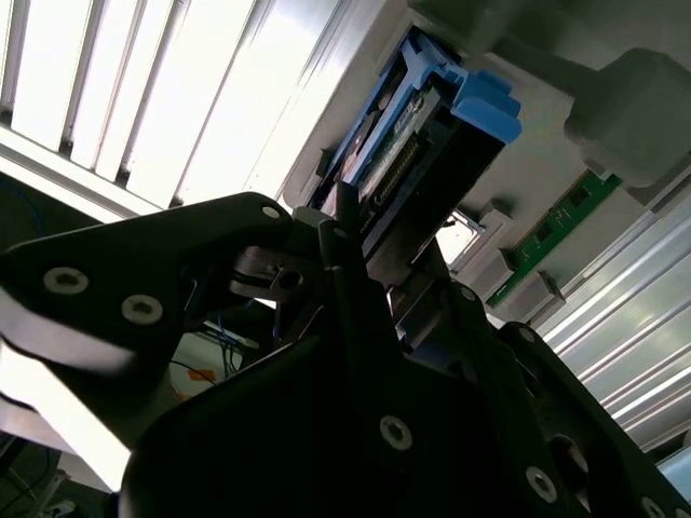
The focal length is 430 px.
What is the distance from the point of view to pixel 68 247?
0.075 m

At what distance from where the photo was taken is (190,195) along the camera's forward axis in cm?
30.0

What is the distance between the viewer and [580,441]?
0.094 meters

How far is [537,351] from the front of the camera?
0.111 metres

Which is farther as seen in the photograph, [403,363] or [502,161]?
[502,161]

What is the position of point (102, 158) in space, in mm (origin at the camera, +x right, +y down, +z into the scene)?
(-165, -67, 288)

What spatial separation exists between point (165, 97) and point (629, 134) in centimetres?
24.9

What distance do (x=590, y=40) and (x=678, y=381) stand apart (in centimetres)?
30.0

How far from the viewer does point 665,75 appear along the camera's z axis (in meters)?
0.108

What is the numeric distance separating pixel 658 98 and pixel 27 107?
0.334 meters

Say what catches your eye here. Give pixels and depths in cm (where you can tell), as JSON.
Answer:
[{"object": "green memory stick", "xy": [556, 227], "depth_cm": 26.8}, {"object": "disk", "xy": [416, 120]}]

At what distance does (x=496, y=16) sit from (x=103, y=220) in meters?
0.292

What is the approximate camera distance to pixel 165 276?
78 millimetres

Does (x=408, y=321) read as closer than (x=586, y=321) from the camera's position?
Yes

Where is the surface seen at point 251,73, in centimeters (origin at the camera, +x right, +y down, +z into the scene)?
(-5.5, -10.8, 25.1)

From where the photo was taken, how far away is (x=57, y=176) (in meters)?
0.300

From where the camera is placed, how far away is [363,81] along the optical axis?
0.797 ft

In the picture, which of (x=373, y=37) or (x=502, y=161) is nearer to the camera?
(x=373, y=37)
